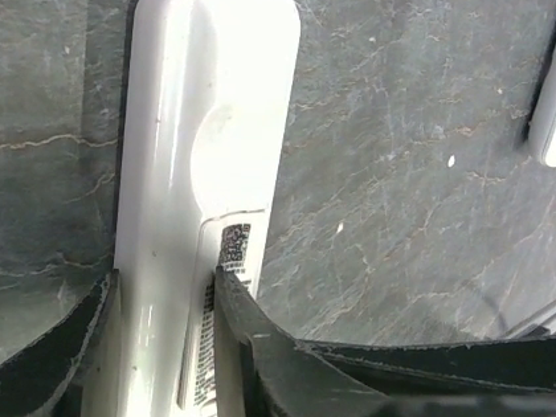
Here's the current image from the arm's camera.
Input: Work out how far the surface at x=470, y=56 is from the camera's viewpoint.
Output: 28.8 cm
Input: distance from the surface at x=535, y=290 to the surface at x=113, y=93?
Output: 50.1 cm
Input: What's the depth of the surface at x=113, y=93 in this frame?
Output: 13.3 cm
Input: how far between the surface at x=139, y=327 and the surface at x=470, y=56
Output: 21.7 cm
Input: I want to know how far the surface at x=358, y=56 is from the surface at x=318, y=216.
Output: 6.0 cm
